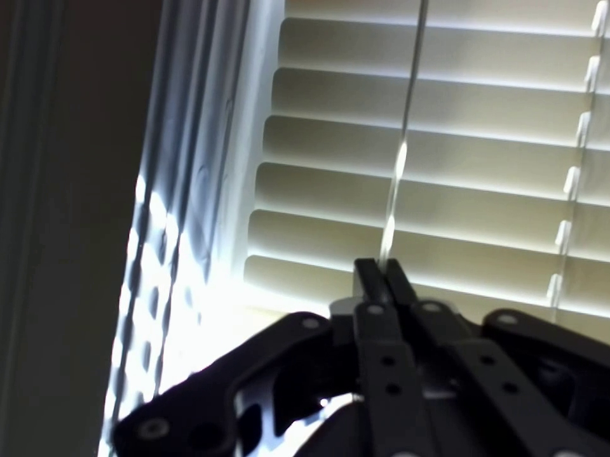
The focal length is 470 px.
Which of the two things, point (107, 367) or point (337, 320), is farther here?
point (107, 367)

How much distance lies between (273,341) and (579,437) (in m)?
0.063

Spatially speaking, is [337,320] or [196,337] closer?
[337,320]

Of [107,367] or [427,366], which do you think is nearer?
[427,366]

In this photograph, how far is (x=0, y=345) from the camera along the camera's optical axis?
0.621 feet

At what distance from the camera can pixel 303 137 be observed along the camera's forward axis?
20.7 cm

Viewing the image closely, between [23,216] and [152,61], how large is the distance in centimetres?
8.2

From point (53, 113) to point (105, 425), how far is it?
0.129 m

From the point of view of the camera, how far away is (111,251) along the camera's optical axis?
18.6 cm

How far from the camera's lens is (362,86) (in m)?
0.202

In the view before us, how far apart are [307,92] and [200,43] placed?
1.95 inches

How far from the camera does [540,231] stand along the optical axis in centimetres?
19.1

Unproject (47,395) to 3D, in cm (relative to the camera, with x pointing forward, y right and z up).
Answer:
(19.1, -10.7, -7.0)

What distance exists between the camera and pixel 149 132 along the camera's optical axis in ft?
0.598

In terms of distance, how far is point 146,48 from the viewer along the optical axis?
181 millimetres

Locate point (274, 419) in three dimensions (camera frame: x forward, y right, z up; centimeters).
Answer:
(11.2, -0.7, -4.6)

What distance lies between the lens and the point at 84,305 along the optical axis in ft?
0.617
